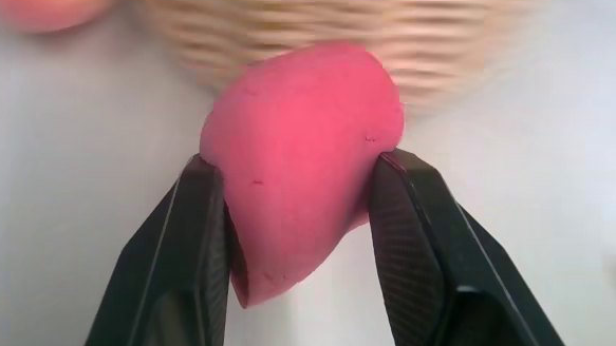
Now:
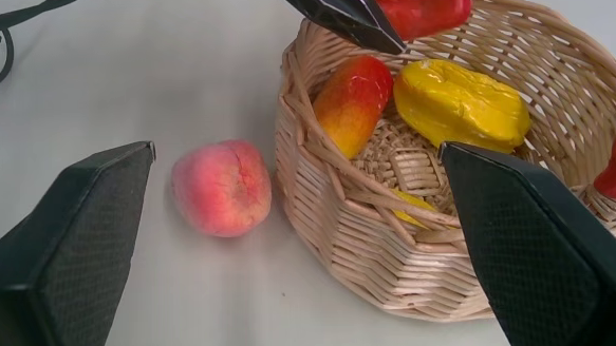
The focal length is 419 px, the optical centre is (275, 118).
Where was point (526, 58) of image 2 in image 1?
out of view
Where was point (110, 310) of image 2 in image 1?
on the gripper
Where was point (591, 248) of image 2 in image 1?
on the gripper
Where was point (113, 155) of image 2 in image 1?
on the gripper
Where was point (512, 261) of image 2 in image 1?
on the gripper
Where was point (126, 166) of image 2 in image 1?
on the gripper
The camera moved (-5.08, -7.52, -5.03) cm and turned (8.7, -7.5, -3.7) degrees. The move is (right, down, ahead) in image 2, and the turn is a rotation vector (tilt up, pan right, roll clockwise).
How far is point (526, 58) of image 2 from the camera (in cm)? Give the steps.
In image 1: out of view, so can't triangulate
Depth by eye ≈ 30.8 cm
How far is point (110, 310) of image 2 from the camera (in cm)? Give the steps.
In image 1: it moves with the camera, so can't triangulate
Depth by eye ≈ 7.6 cm
